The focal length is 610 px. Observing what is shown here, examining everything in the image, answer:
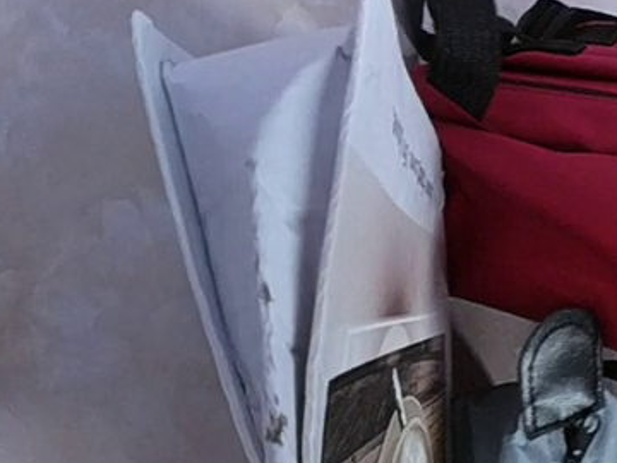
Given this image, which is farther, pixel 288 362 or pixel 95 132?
pixel 95 132

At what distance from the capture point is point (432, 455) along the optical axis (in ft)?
0.57

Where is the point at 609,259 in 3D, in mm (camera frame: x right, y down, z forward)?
(89, 9, 165)

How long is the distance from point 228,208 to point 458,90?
0.512 feet

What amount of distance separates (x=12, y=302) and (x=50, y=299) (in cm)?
1.2

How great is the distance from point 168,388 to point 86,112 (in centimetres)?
9.7

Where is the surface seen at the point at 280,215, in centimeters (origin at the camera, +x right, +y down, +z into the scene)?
(-0.4, -0.2, 8.6)

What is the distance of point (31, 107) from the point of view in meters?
0.18

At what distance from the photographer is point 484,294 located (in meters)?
0.20

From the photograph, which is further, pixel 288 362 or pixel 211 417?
pixel 211 417

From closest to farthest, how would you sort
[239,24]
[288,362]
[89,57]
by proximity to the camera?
1. [288,362]
2. [89,57]
3. [239,24]

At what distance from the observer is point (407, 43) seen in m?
0.29

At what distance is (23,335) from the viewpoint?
16.8 cm

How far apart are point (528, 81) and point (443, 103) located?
0.04 m

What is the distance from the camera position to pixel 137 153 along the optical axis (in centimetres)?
20.1

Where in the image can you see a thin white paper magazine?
(372, 228)

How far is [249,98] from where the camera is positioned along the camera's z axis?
3.51 inches

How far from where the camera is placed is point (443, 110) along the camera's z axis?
0.22 metres
